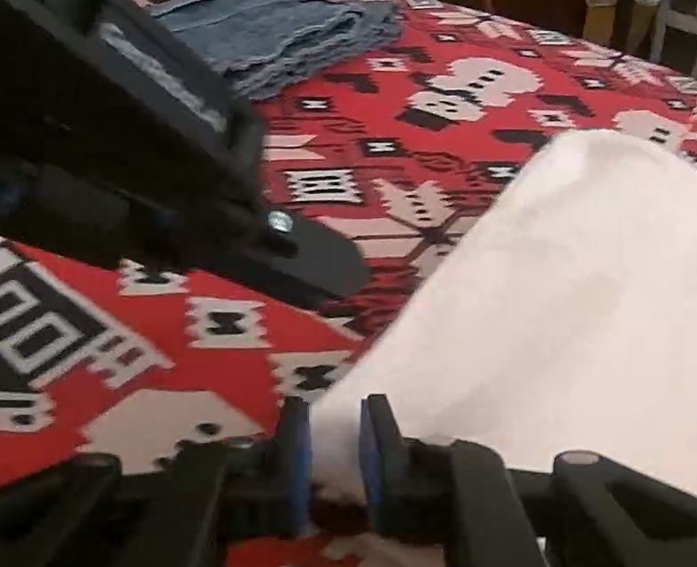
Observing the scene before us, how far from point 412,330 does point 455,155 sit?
19.1 centimetres

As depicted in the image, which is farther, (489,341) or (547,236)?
(547,236)

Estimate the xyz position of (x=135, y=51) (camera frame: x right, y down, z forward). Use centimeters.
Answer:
(-3.9, -4.2, 11.1)

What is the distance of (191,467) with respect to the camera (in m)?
0.084

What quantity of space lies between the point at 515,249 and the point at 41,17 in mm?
169

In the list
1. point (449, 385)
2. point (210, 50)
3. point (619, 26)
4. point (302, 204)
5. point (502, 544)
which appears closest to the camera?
point (502, 544)

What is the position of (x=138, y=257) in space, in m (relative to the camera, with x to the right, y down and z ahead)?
(-0.063, -0.008, 0.191)

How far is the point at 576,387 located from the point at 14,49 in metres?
0.161

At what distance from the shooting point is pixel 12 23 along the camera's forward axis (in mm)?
93

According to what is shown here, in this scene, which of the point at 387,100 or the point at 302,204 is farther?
the point at 387,100

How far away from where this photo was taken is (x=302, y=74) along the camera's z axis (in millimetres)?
427

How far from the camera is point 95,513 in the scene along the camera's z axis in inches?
2.85

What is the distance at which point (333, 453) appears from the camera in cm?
14.5

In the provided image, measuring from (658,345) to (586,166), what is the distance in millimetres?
95

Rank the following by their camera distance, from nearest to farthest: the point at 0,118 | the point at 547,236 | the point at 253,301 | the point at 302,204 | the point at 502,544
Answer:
1. the point at 502,544
2. the point at 0,118
3. the point at 547,236
4. the point at 253,301
5. the point at 302,204

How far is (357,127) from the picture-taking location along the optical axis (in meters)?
0.382

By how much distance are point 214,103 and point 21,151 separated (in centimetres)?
4.2

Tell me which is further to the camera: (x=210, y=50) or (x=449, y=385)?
(x=210, y=50)

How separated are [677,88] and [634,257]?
0.340m

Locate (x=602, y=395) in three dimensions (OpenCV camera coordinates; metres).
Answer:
(0.072, 0.032, 0.174)

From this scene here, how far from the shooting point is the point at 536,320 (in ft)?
0.644

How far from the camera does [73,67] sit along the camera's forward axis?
102 millimetres

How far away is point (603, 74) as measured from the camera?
478 millimetres
